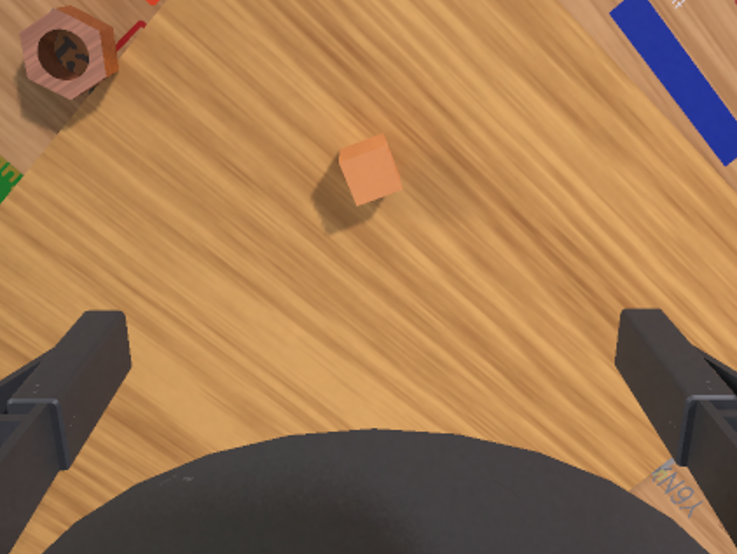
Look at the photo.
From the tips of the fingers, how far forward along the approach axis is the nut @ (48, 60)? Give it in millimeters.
Something like 109 millimeters.
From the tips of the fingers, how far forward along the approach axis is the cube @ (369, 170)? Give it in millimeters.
Something like 104 millimeters.
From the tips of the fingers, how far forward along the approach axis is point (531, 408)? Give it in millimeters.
Something like 126 millimeters.
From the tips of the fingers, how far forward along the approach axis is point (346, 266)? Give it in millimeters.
Something like 122 millimeters.
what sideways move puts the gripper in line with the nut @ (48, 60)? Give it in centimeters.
From here, 10.9 centimeters left.
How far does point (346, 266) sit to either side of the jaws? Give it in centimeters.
Looks like 1.0 centimeters left.
